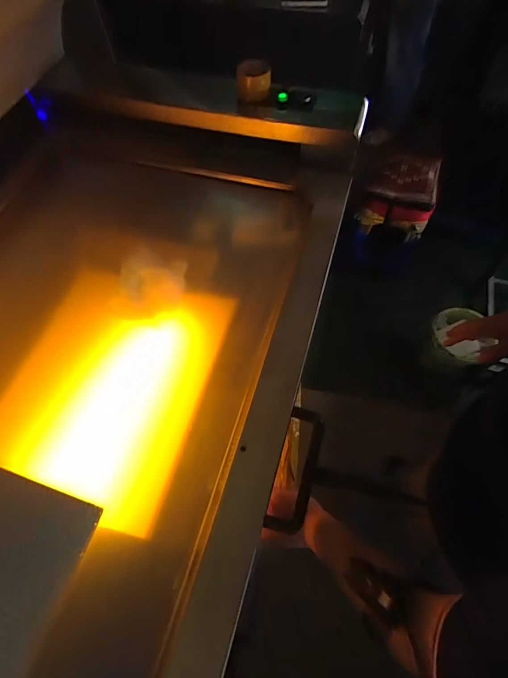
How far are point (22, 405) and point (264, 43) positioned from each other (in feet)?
4.619

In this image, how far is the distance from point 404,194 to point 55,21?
1248 mm

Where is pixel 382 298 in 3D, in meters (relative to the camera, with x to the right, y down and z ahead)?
(0.735, -0.231, 1.984)

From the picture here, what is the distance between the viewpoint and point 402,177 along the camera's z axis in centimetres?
140.4

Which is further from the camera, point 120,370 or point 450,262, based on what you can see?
point 450,262

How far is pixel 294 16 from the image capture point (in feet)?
3.792

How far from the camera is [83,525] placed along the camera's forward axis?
60.9cm

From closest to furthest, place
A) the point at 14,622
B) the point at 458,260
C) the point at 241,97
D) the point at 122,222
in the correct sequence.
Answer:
the point at 14,622
the point at 241,97
the point at 122,222
the point at 458,260

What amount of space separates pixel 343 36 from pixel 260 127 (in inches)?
37.27

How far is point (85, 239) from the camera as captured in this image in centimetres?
95.0

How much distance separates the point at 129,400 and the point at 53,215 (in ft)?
1.712

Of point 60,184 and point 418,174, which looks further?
point 418,174

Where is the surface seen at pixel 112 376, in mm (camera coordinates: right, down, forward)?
(-346, 92, 852)

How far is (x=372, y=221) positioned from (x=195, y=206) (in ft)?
3.031

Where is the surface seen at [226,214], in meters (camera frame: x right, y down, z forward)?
(-0.074, -0.334, 0.933)

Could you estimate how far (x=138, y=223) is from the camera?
38.05 inches

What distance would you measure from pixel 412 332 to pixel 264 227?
1.370 m

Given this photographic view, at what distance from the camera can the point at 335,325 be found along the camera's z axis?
78.81 inches

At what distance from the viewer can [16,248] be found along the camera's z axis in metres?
0.879

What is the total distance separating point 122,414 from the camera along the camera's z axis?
0.840 m

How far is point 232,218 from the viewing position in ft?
3.068

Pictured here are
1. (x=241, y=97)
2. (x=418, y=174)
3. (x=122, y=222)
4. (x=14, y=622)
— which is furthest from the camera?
(x=418, y=174)

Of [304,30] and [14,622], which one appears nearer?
[14,622]
